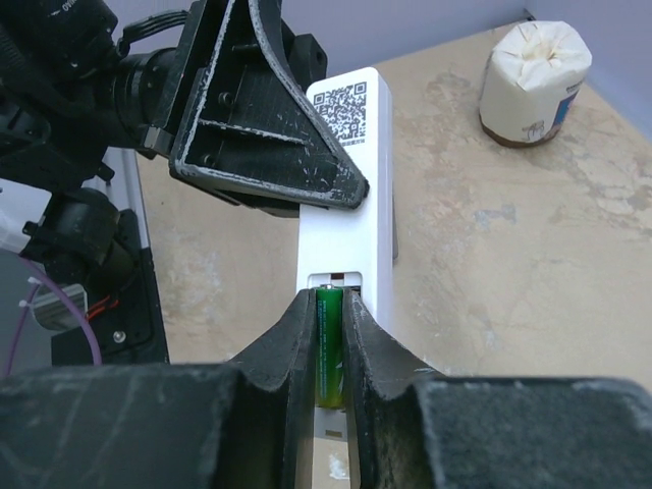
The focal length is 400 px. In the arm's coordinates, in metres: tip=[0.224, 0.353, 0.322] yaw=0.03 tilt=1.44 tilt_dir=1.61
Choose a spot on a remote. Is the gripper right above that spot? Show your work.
Remote: at (344, 240)
Where the gripper would land: (351, 426)
Gap right in the image ~ 0.006 m
Gap up in the image ~ 0.021 m
Image right, in the arm's axes = (cos(yaw), sin(yaw)) = (cos(0.03), sin(0.03)) = (1.000, 0.030)
Image up, in the arm's axes = (-sin(yaw), cos(yaw)) = (-0.030, 1.000)
Move = gap right * image right + gap up * image up = 0.006 * (1.000, 0.030) + 0.021 * (-0.030, 1.000) = (0.005, 0.021) m
Goal = tip + move = (0.224, 0.353) + (0.005, 0.021) = (0.229, 0.374) m
Distance to move = sqrt(0.005**2 + 0.021**2) = 0.022 m
Lined up (within 0.02 m)? 0.022 >= 0.02, so no
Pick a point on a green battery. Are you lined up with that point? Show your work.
Green battery: at (328, 351)
Where the gripper would land: (351, 426)
Gap right in the image ~ -0.001 m
Gap up in the image ~ -0.020 m (measured parallel to the ground, though from here the point appears above the landing spot)
Image right, in the arm's axes = (cos(yaw), sin(yaw)) = (cos(0.03), sin(0.03)) = (1.000, 0.030)
Image up, in the arm's axes = (-sin(yaw), cos(yaw)) = (-0.030, 1.000)
Move = gap right * image right + gap up * image up = -0.001 * (1.000, 0.030) + (-0.020) * (-0.030, 1.000) = (0.000, -0.020) m
Goal = tip + move = (0.224, 0.353) + (0.000, -0.020) = (0.224, 0.333) m
Distance to move = sqrt(0.000**2 + (-0.020)**2) = 0.02000 m
Lined up (within 0.02 m)? 0.02000 >= 0.02, so no
